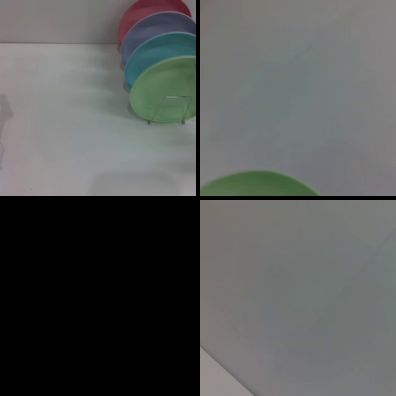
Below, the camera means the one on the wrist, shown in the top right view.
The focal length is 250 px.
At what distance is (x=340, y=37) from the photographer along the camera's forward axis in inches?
17.03

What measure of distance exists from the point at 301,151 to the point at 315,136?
36mm

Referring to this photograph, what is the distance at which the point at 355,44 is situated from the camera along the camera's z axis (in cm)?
42.5

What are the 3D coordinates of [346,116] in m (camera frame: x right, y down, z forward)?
(0.080, 0.030, 0.412)

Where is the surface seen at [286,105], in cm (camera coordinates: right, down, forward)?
(-2.0, 1.4, 44.0)

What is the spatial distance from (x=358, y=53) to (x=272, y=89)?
0.532ft

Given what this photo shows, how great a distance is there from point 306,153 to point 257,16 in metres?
0.272

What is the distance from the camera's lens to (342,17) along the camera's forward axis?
0.435 m

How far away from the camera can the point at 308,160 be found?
1.369 feet

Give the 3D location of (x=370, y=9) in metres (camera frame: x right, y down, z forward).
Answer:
(0.122, -0.149, 0.425)

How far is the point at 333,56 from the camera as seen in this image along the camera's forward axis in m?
0.431

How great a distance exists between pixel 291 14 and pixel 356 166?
28.8 centimetres

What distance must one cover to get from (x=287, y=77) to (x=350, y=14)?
151mm

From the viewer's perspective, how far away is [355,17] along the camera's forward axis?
0.430m

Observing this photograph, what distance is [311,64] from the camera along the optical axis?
0.439m

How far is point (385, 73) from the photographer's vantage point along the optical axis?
1.335ft

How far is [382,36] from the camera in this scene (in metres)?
0.415

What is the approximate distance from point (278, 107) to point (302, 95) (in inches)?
1.93
